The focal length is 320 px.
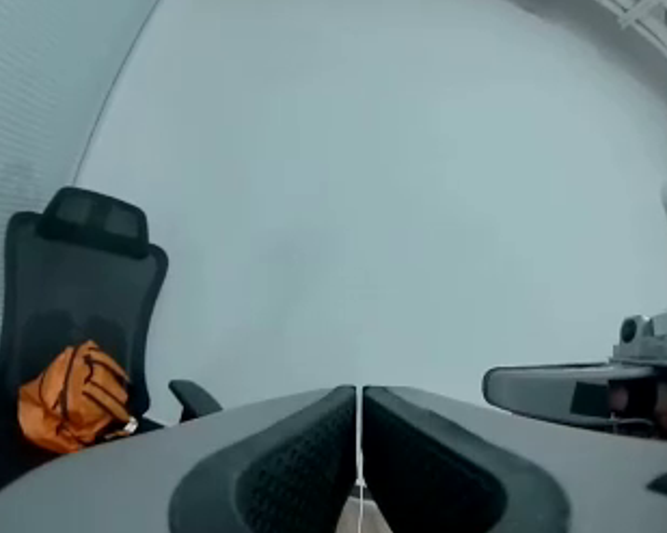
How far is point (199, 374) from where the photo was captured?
1147 mm

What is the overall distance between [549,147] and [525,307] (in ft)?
2.509

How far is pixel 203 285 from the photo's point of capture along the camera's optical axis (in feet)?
3.762

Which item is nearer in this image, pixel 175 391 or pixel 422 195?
pixel 175 391

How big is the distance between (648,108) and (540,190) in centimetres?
116.2

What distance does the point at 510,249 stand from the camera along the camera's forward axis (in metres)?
1.269

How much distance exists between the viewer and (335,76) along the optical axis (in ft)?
3.912

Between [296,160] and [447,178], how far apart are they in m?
0.610

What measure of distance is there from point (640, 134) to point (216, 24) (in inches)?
91.94

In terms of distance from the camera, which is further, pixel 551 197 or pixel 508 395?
pixel 551 197

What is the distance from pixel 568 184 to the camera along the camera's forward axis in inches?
51.16

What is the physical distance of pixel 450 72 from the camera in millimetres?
1238

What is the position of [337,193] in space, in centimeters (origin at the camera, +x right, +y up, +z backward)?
(1.5, 27.3, -119.0)

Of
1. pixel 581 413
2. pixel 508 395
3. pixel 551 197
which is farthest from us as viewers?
pixel 551 197

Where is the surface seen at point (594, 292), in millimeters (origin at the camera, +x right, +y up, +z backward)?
(1263, -158, -1321)

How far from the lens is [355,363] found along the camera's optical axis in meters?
1.201

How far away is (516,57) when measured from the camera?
1269 mm

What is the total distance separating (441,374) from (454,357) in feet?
0.282

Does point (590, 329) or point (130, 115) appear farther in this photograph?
point (590, 329)

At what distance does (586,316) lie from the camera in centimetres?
131.8

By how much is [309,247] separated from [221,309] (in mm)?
392

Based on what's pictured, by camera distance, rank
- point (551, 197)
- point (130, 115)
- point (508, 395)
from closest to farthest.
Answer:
point (508, 395) → point (130, 115) → point (551, 197)

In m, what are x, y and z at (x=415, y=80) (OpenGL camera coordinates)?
(0.346, 0.790, -1.223)
